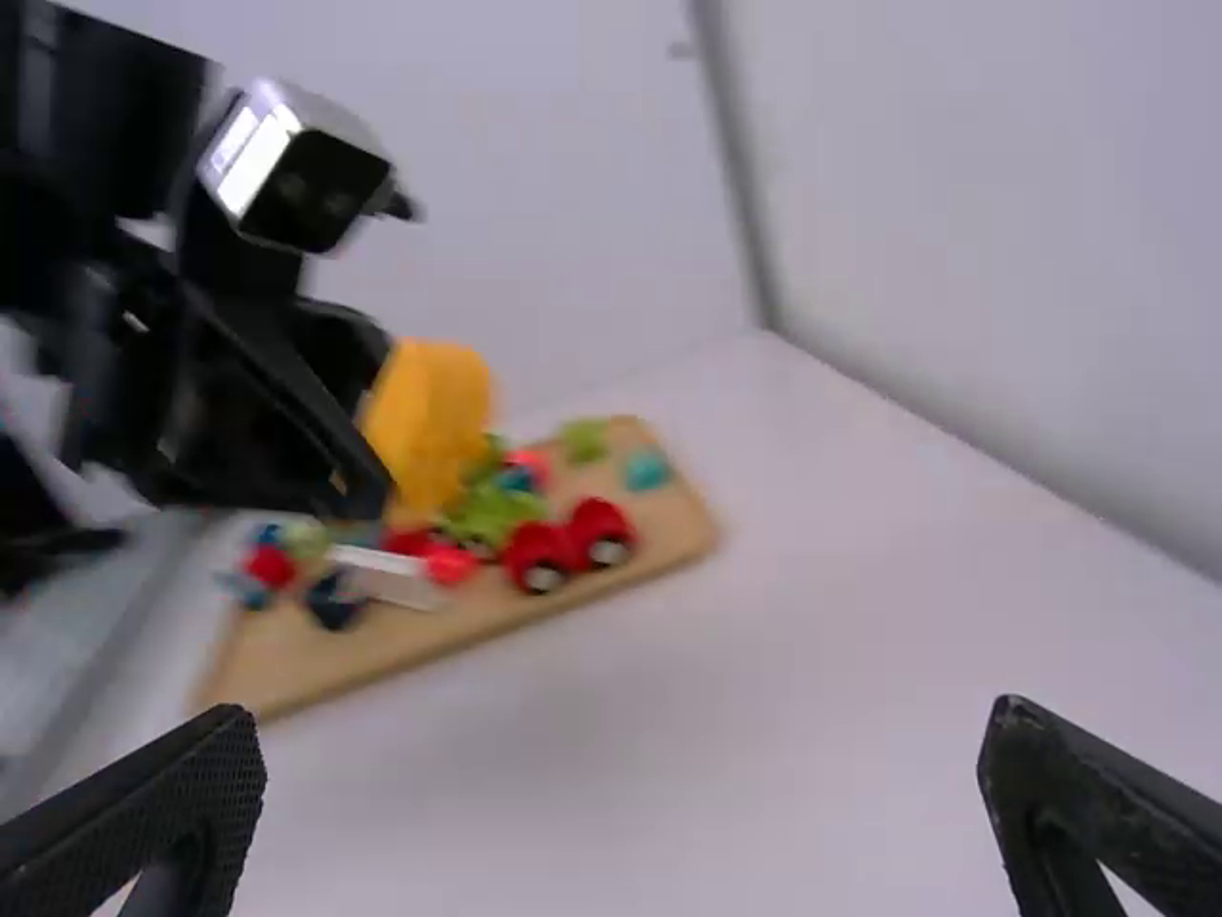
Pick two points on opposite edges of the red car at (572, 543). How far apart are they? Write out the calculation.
Physical span ~ 9.0 cm
Opposite edges: (506, 570), (628, 521)
Span in the image = sqrt((628 - 506)**2 + (570 - 521)**2) = 131 px
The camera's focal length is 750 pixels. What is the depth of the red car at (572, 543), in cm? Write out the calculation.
Distance from the camera = focal length * physical span / span in the image = 750 * 9.0 / 131 = 51.5 cm
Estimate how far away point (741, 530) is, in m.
0.53
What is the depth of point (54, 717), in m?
0.51
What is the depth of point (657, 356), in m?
0.87
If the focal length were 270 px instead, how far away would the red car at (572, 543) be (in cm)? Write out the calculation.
Distance from the camera = focal length * physical span / span in the image = 270 * 9.0 / 131 = 18.5 cm
